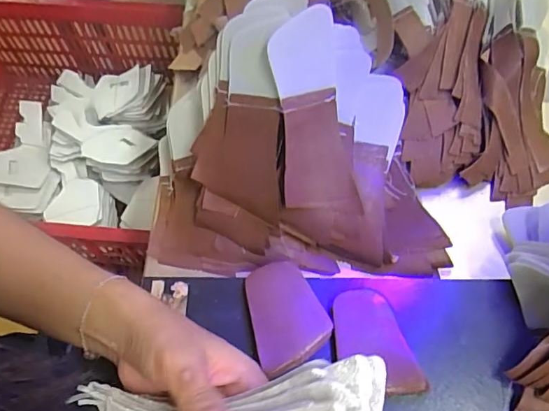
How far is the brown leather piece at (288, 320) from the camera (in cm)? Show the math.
Endpoints: (258, 268), (305, 362)
Real span ≈ 8.2 cm
Span in pixels = √((305 − 258)² + (362 − 268)²) = 105 px
Focal length ≈ 480 px
Distance = focal length × real span ÷ span in pixels = 480 × 8.2 ÷ 105 = 37.5 cm
